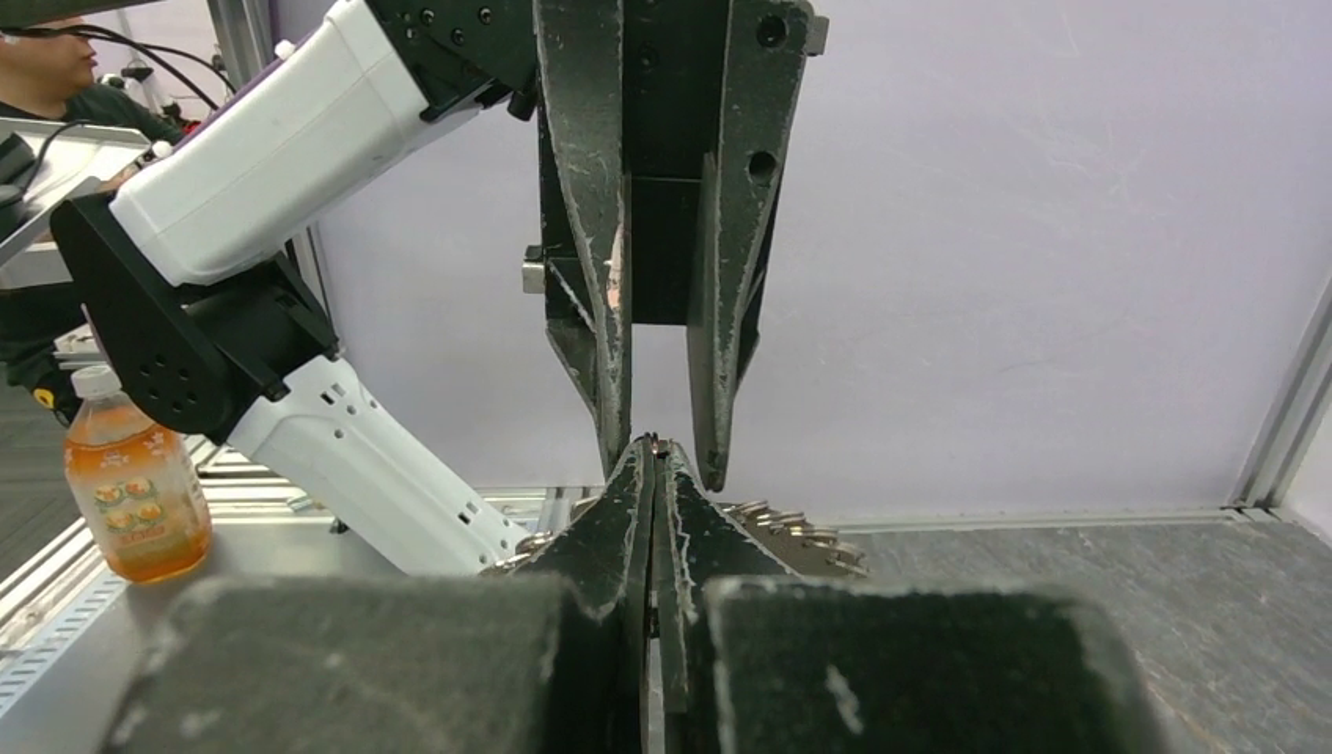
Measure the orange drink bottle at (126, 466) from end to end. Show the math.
Physical span ≈ 18.2 cm
Edges: (93, 397), (179, 575)
Span in the image = sqrt((179 - 93)^2 + (575 - 397)^2) = 198 px
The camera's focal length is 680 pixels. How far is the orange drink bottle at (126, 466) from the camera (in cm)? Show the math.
Depth = focal length * physical span / span in the image = 680 * 18.2 / 198 = 62.5 cm
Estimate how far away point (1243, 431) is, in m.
0.741
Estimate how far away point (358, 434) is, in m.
0.383
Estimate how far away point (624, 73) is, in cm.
17.6
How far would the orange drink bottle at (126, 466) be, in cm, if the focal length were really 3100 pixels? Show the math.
Depth = focal length * physical span / span in the image = 3100 * 18.2 / 198 = 284.9 cm
